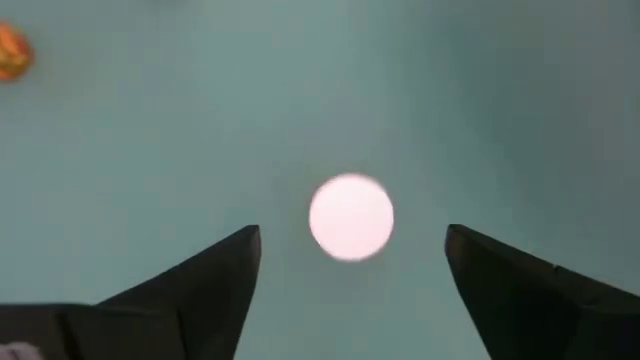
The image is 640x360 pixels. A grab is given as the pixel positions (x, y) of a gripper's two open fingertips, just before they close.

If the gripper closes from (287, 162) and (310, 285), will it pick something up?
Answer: No

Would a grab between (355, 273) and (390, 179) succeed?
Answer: Yes

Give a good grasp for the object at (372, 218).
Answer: [[320, 263], [362, 164]]

